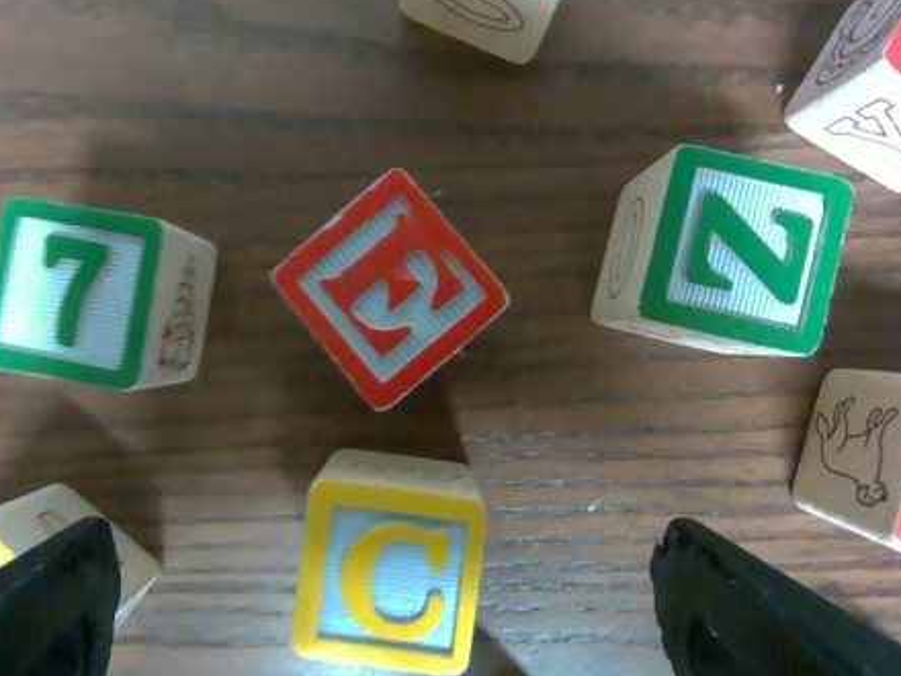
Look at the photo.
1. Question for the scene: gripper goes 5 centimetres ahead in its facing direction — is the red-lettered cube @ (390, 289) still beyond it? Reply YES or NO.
NO
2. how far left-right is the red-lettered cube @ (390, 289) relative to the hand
right 0.3 centimetres
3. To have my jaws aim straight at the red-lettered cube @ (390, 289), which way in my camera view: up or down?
up
